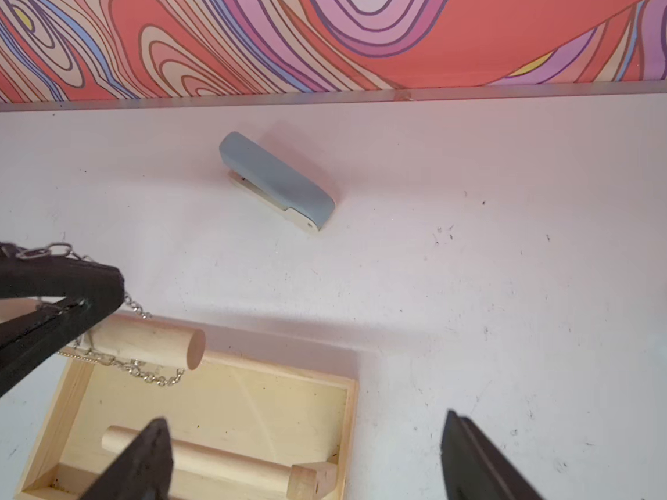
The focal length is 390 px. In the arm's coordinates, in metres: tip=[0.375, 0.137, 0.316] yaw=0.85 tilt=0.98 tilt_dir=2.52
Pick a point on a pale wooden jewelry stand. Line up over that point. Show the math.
Pale wooden jewelry stand: at (165, 344)
Going straight down, the gripper lands at: (366, 449)
Gap right in the picture ≈ -0.081 m
Gap up in the picture ≈ 0.038 m
Picture right, in the arm's axes = (cos(yaw), sin(yaw)) = (cos(0.85), sin(0.85)) = (0.660, 0.751)
Picture up, in the arm's axes = (-sin(yaw), cos(yaw)) = (-0.751, 0.660)
Move = gap right × picture right + gap up × picture up = -0.081 × (0.660, 0.751) + 0.038 × (-0.751, 0.660) = (-0.082, -0.036) m
Target = tip + move = (0.375, 0.137) + (-0.082, -0.036) = (0.293, 0.101) m
Distance to move = √((-0.082)² + (-0.036)²) = 0.090 m
Lined up before moving (within 0.02 m)? 0.090 ≥ 0.02, so no
